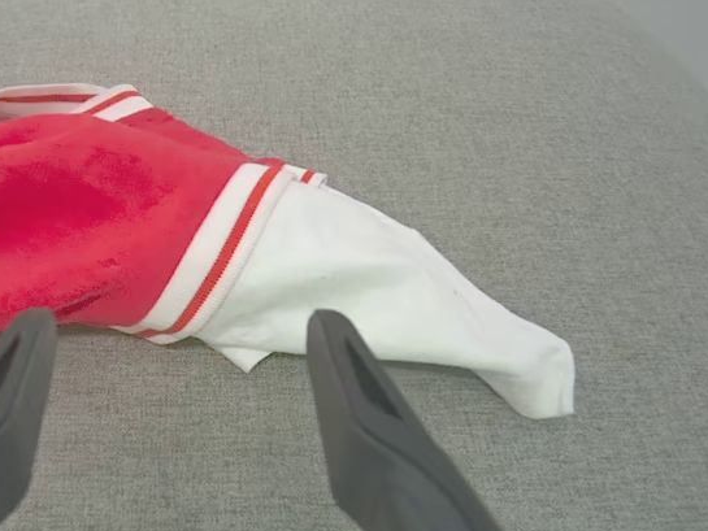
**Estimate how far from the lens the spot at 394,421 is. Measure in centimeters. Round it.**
About 9 cm.

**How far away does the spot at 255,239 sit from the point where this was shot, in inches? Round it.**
About 7 in.

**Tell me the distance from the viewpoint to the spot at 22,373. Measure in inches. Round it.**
About 3 in.

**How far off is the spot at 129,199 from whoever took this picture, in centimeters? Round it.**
About 18 cm.

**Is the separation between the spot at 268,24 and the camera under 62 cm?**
Yes.

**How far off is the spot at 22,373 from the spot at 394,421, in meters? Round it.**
About 0.05 m.

